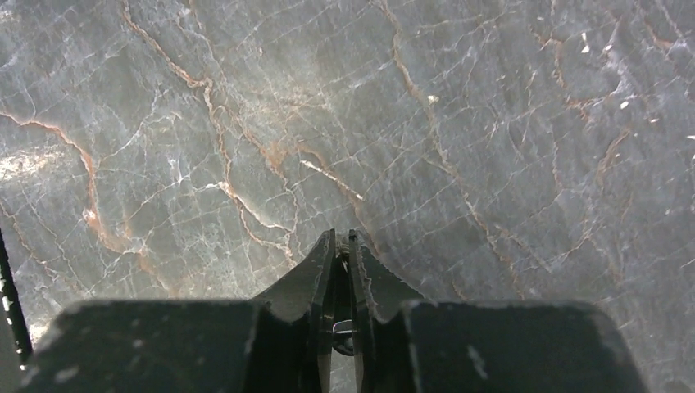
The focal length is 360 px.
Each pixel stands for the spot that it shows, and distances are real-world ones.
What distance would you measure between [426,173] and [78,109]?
165 mm

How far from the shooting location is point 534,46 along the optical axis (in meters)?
0.162

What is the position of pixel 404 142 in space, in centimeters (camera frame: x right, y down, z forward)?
(2.7, -2.6, 16.4)

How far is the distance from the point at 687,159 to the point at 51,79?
0.978 feet

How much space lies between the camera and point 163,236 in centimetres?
16.6

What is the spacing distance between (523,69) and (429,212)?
0.079 metres

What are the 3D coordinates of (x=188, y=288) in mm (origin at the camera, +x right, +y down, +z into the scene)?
(-74, 43, 167)

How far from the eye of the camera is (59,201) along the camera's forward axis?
0.165 m

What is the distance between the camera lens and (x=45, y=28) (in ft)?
0.530

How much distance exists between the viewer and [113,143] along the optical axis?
0.164 m

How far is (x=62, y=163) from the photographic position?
0.165 m

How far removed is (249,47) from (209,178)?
63mm

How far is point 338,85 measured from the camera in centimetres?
16.3

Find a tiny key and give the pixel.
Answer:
(342,328)

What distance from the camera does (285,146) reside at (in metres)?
0.164
